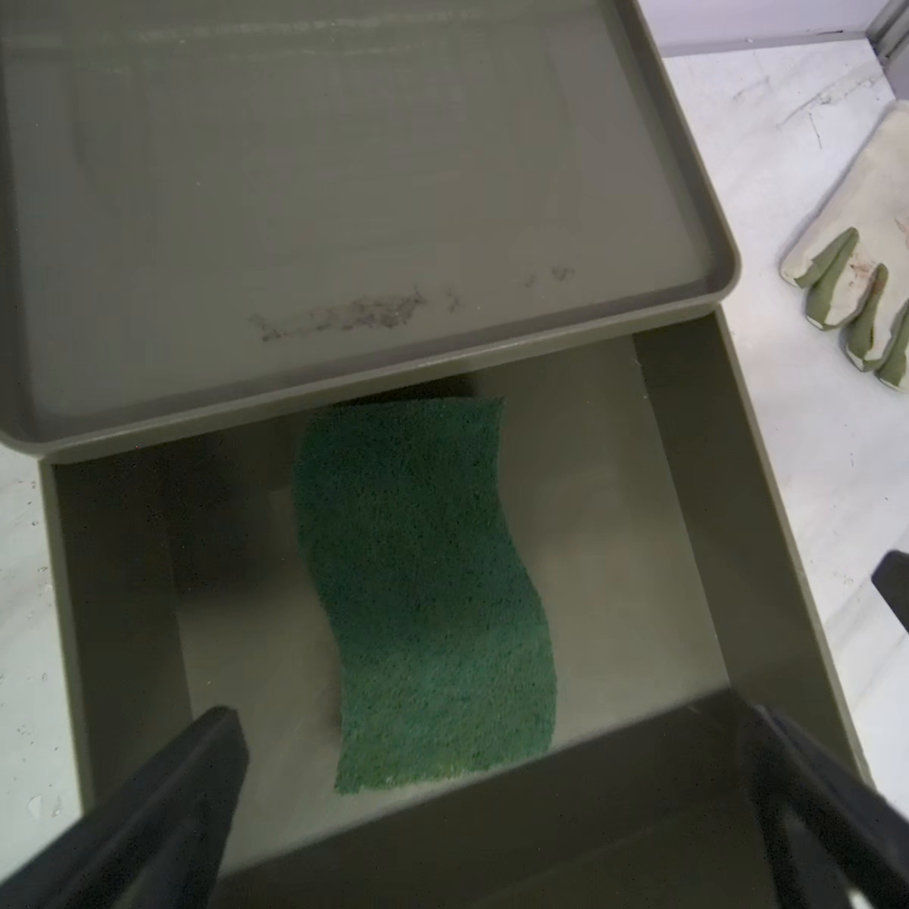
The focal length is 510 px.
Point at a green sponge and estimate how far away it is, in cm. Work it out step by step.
Position in the image: (426, 588)
Opposite edges: (323, 603), (526, 572)
Size in the image = sqrt((526 - 323)^2 + (603 - 572)^2) = 205 px
True size: about 6.5 cm
Depth = focal length * true size / size in the image = 510 * 6.5 / 205 = 16.2 cm
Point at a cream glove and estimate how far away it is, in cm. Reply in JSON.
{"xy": [885, 257], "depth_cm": 43.6}
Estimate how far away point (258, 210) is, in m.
0.143
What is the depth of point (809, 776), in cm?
7.6
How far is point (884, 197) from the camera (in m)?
0.451
